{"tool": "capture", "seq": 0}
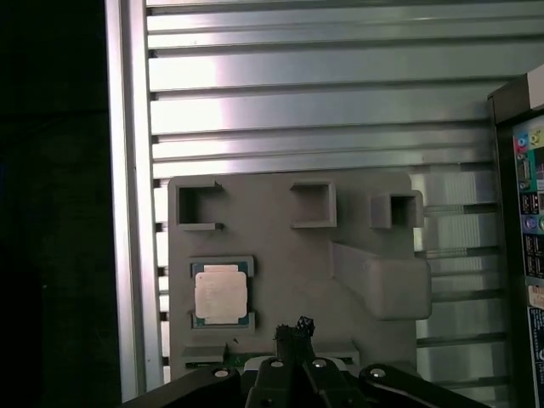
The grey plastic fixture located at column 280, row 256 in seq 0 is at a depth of 30 cm.
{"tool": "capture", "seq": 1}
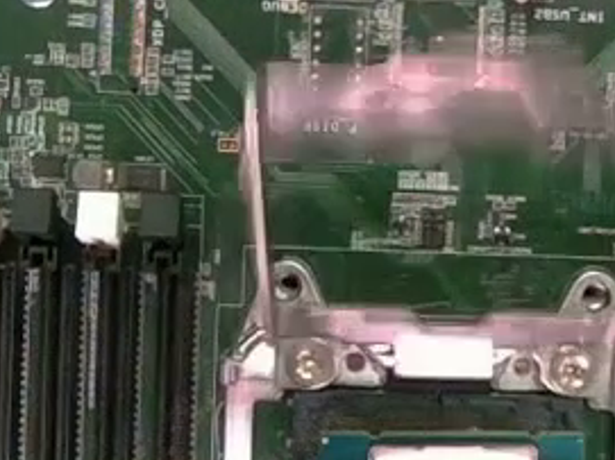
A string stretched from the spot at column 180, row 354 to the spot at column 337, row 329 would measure 3 cm.
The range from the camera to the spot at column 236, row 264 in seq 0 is 29 cm.
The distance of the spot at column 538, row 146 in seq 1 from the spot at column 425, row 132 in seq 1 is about 2 cm.
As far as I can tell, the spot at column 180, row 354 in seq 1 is 16 cm from the camera.
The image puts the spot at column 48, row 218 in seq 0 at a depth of 113 cm.
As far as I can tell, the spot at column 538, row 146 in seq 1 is 16 cm from the camera.
